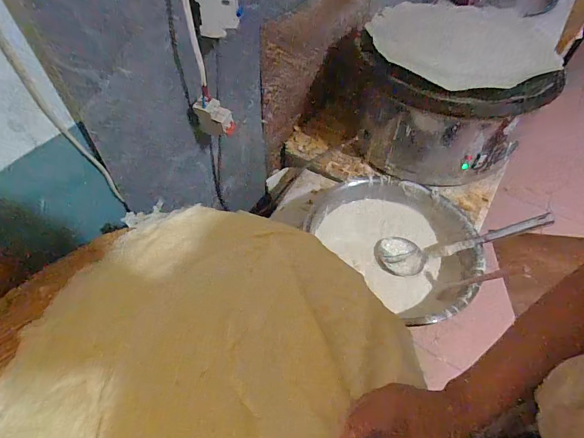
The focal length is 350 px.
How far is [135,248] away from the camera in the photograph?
56.8cm

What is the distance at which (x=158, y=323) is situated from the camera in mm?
499

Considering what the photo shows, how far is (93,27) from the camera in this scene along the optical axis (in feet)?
1.85

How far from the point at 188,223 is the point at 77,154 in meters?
0.22

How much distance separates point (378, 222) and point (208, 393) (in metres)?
0.57

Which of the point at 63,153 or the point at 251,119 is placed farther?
the point at 251,119

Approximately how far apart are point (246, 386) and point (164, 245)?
10.26 inches

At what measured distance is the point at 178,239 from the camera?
58.2 cm

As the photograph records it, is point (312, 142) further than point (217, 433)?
Yes

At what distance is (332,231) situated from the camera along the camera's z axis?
0.84 meters

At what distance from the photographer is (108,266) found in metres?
0.55

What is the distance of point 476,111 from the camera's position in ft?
2.68

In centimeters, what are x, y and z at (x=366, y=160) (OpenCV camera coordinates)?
(22.3, -17.6, 103.7)

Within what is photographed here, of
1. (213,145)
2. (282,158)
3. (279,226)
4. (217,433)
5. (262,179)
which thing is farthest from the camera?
(282,158)

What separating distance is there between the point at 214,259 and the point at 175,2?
16.12 inches

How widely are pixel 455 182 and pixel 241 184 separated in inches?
24.10

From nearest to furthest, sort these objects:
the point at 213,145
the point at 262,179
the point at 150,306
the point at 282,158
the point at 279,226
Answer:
the point at 150,306, the point at 279,226, the point at 213,145, the point at 262,179, the point at 282,158

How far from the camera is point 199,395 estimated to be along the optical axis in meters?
0.46

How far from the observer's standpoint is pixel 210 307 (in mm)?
520

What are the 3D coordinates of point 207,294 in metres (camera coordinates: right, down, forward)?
(-0.131, 0.116, 0.532)

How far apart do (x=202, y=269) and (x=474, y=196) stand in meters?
0.81

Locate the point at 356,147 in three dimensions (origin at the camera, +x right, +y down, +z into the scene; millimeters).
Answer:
(191, -212, 1025)

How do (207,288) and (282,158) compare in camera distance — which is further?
(282,158)
